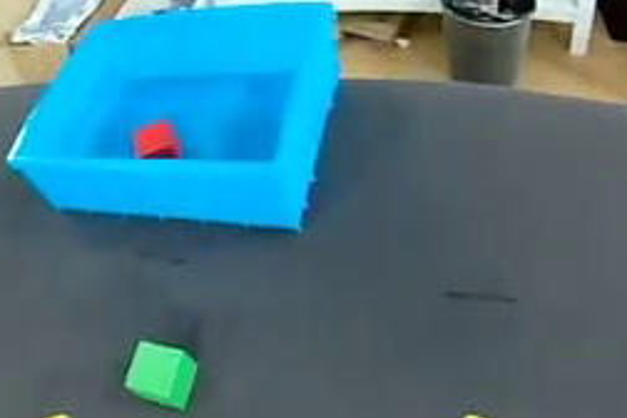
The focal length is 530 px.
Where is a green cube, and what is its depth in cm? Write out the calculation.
Pixel: (160, 376)
Opposite edges: (130, 364), (192, 384)
Size in pixels = √((192 − 130)² + (384 − 364)²) = 65 px
Real size ≈ 3.8 cm
Depth = focal length × real size ÷ size in pixels = 530 × 3.8 ÷ 65 = 31.0 cm
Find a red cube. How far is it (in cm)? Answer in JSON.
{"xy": [155, 140], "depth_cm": 38.5}
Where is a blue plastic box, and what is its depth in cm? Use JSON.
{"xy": [245, 78], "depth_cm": 43.9}
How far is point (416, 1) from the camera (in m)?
1.354
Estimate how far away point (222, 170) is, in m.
0.306
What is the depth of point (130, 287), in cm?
35.9
